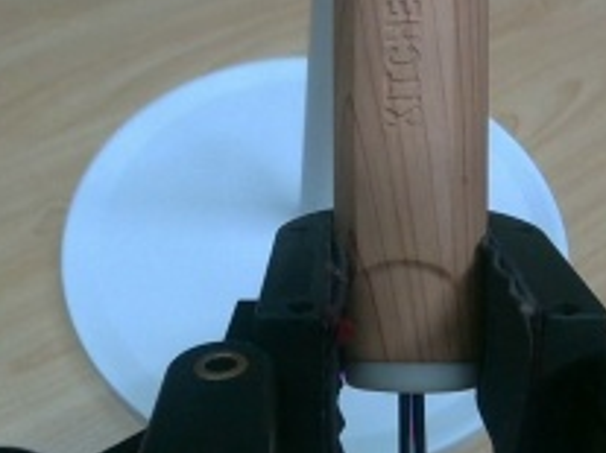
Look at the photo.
- Is the camera more than 7 centimetres away from the wooden handle at (414, 115)?
Options: No | Yes
- Yes
- Depth check: is the surface at (223, 282) in front of the surface at (341, 232) from the camera's point of view?
Options: No | Yes
- No
- How far does the surface at (443, 314) lie from the point of view of this shot?
Options: 4.4 centimetres | 42.1 centimetres | 19.8 centimetres | 9.3 centimetres
- 9.3 centimetres
- I'm wondering how far the wooden handle at (414, 115) is from the surface at (223, 282).
Options: 17.1 centimetres | 24.5 centimetres | 35.0 centimetres
- 17.1 centimetres
- Give me the depth of the surface at (367, 232).
Options: 17.3 centimetres | 56.2 centimetres | 9.6 centimetres | 31.1 centimetres
- 9.6 centimetres
